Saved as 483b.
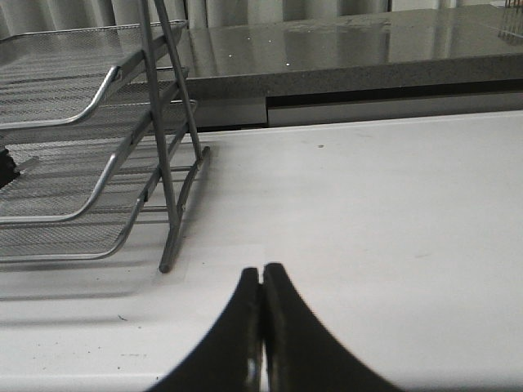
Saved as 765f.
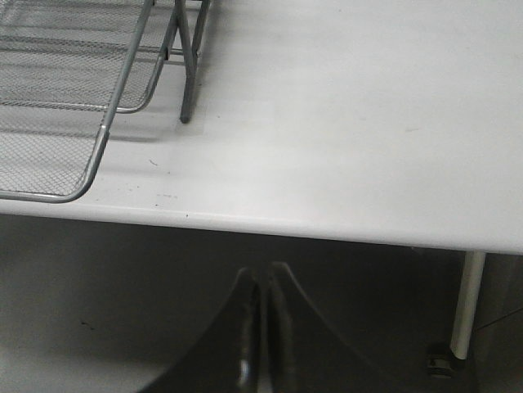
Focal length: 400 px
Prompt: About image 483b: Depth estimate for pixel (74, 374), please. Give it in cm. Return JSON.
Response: {"result_cm": 30.1}

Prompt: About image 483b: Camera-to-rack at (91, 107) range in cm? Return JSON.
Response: {"result_cm": 31.1}

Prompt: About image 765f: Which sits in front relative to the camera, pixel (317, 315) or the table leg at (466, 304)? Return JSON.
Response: {"result": "pixel (317, 315)"}

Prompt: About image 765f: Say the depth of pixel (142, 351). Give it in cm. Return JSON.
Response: {"result_cm": 100.1}

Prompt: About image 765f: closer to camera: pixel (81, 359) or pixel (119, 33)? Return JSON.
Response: {"result": "pixel (119, 33)"}

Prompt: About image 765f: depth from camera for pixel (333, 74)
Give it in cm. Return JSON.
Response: {"result_cm": 47.4}

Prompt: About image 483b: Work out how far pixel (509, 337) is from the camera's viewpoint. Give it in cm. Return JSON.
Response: {"result_cm": 29.5}

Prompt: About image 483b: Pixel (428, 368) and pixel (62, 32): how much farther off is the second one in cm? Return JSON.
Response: {"result_cm": 32.9}

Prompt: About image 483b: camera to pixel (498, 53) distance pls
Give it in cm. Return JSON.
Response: {"result_cm": 63.1}

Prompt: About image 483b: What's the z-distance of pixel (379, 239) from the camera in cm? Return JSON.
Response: {"result_cm": 40.6}

